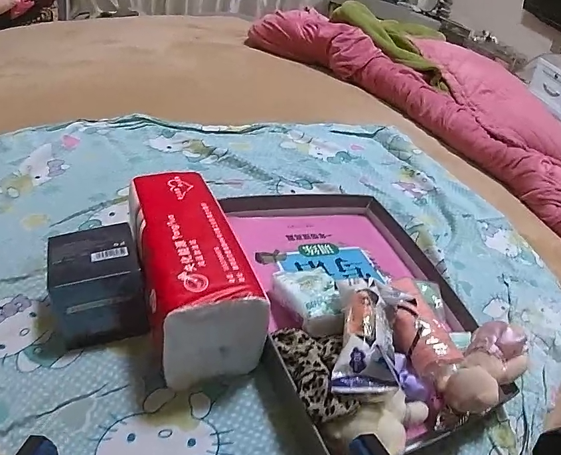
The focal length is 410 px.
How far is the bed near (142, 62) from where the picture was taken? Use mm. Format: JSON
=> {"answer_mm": 941}
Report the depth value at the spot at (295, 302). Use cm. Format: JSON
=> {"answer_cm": 33.6}
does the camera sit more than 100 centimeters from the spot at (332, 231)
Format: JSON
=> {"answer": false}
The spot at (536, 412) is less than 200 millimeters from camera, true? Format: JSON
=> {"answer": false}
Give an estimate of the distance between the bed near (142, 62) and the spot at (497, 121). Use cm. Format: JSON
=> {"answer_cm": 87.6}
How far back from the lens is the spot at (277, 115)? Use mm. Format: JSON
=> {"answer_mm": 779}
